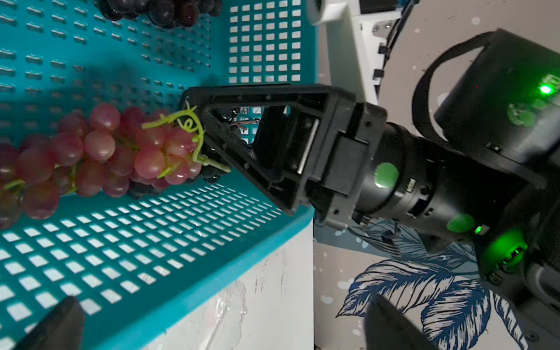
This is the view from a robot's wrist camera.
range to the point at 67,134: 16.5 centimeters.
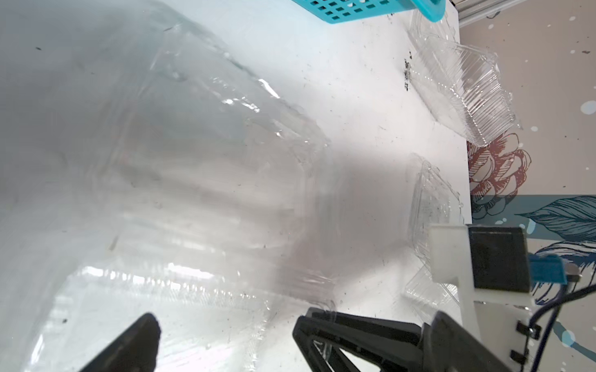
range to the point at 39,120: 13.3 centimeters.
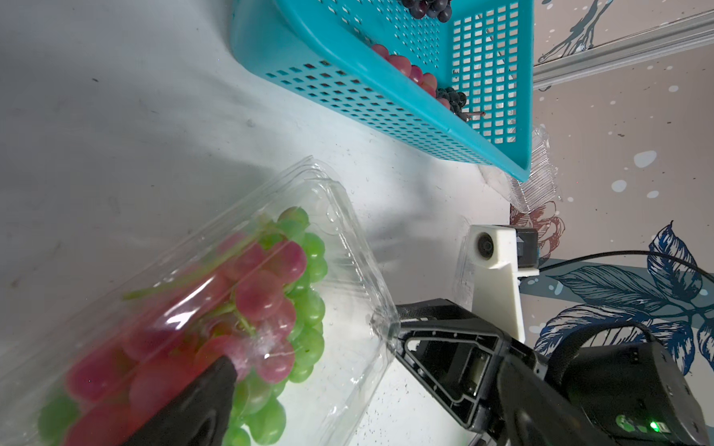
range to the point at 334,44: 9.2 centimeters.
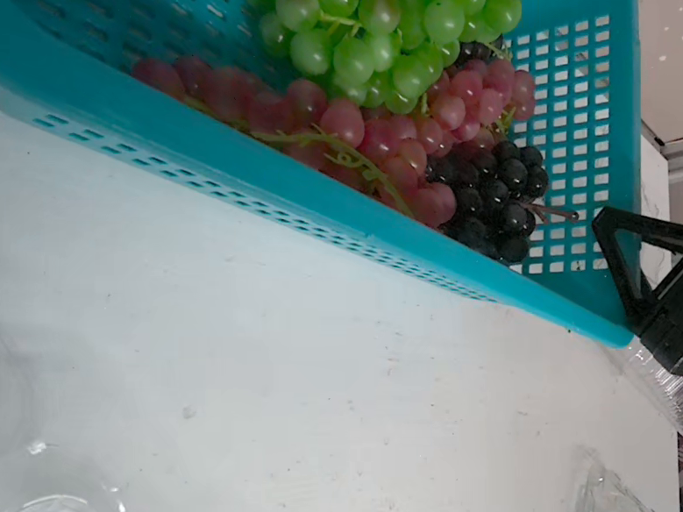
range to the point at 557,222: 36.8 centimeters.
